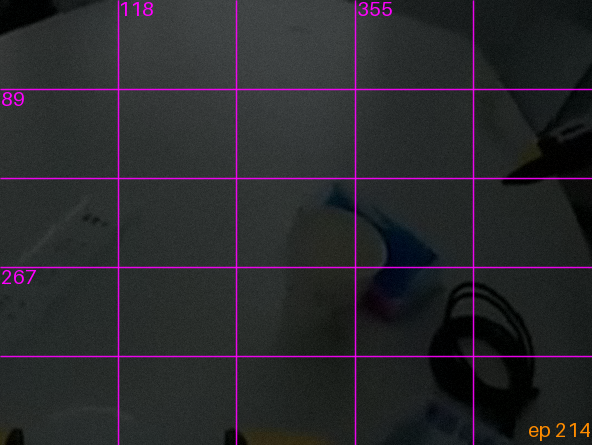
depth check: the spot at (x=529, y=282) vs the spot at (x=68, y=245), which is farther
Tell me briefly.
The spot at (x=529, y=282) is farther.
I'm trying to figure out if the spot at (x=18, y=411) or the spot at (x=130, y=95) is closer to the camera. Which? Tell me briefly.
That's the spot at (x=18, y=411).
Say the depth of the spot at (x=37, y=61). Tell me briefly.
About 0.72 metres from the camera.
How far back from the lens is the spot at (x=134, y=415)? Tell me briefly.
Looks like 0.28 metres.
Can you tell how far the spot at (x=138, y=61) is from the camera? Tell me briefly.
0.76 metres, roughly.
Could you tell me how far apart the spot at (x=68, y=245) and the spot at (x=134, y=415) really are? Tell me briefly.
Approximately 0.18 metres.
